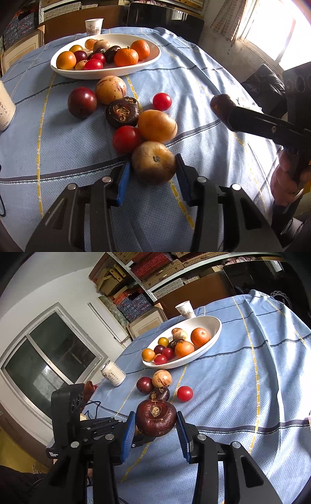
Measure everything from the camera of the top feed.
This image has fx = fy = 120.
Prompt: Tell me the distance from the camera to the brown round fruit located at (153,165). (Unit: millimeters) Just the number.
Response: 101

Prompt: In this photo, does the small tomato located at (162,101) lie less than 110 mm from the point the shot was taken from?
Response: nope

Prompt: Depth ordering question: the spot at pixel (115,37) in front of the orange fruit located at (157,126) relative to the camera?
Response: nope

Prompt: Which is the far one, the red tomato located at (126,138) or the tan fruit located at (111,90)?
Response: tan fruit

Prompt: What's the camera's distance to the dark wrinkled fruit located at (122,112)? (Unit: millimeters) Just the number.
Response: 135

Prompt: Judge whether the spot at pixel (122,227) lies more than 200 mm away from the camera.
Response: nope

